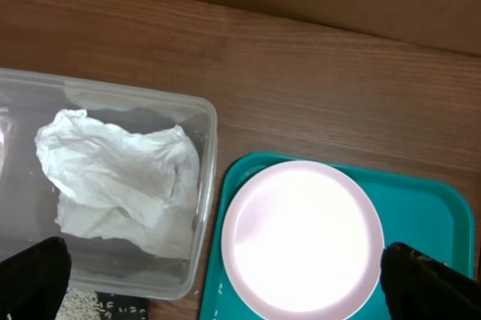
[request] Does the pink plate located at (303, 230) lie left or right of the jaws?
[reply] Right
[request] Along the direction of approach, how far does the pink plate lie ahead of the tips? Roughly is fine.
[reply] About 24 cm
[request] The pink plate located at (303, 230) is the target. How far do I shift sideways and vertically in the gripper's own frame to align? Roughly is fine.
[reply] Right by 9 cm and down by 20 cm
